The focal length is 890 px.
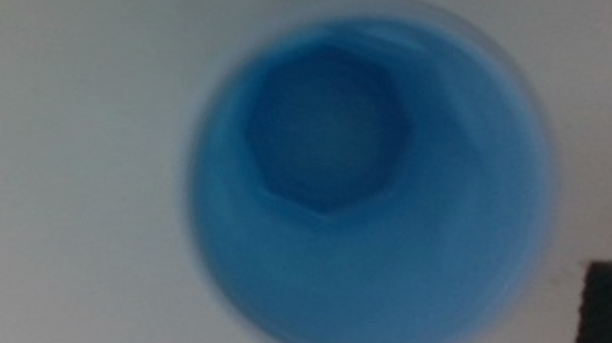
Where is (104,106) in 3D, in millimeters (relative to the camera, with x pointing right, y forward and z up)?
(-55, 238, 18)

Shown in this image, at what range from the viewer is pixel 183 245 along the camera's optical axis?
0.801ft

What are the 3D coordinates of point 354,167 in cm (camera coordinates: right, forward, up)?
(1.3, 24.8, 0.1)

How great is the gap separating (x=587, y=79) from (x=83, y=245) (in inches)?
5.63

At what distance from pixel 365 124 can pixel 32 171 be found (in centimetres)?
9.3

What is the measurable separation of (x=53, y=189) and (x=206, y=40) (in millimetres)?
59

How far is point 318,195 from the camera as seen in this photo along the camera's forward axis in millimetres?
248

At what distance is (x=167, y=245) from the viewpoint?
9.60 inches

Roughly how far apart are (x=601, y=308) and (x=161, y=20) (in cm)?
15.3

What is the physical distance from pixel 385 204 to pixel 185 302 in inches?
2.43

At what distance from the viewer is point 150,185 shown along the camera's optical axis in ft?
0.79

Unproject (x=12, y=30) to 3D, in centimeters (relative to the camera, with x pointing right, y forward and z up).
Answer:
(-7.9, 23.2, 3.8)

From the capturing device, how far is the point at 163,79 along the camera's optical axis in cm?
23.7

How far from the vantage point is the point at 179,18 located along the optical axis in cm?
23.5

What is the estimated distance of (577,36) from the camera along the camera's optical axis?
0.799ft

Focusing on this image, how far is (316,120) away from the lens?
24.5cm

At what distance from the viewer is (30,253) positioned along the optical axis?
0.24m

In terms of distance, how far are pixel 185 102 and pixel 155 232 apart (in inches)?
1.45
